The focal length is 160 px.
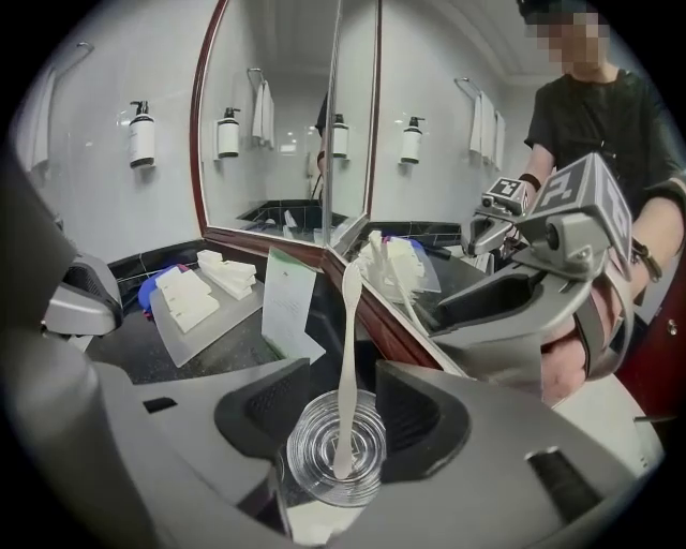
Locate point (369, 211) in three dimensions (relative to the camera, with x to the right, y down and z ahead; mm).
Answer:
(86, -237, 538)

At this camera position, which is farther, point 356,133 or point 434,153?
point 434,153

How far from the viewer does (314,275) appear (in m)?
0.150

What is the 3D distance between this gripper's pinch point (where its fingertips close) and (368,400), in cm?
5.0

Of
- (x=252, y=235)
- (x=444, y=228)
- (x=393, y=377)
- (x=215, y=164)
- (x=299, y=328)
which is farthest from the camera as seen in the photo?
(x=444, y=228)

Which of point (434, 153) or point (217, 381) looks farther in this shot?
point (434, 153)

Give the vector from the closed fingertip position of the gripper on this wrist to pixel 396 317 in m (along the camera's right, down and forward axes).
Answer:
(0.044, -0.025, 0.006)

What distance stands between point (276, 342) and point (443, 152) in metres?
0.902

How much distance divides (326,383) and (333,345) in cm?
6.0

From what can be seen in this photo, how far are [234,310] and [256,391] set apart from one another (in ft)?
0.750

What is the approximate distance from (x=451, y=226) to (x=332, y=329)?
3.106 ft

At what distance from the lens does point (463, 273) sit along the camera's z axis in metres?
0.474

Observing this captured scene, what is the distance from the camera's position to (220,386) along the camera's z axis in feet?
0.178

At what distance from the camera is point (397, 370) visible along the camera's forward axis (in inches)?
3.37

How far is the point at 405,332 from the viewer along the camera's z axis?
4.11 inches

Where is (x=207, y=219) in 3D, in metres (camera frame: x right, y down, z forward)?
(-0.350, -0.154, 0.326)

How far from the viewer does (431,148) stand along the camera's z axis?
51.0cm

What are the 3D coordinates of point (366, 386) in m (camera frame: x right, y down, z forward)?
(0.027, 0.133, 0.179)

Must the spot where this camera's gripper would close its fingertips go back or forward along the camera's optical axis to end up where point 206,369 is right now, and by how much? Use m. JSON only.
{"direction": "forward", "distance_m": 0.069}

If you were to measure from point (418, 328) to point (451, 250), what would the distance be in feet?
3.214

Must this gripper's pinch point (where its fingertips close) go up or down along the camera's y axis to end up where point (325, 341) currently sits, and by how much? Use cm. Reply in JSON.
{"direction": "down", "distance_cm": 4.4}

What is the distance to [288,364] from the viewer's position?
94mm

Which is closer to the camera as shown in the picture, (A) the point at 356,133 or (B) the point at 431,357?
(B) the point at 431,357

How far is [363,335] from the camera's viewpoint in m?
0.142

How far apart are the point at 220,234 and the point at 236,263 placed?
0.423 feet

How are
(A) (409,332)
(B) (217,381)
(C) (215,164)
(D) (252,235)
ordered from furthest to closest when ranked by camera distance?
1. (C) (215,164)
2. (D) (252,235)
3. (A) (409,332)
4. (B) (217,381)

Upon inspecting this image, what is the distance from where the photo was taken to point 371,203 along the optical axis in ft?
1.728
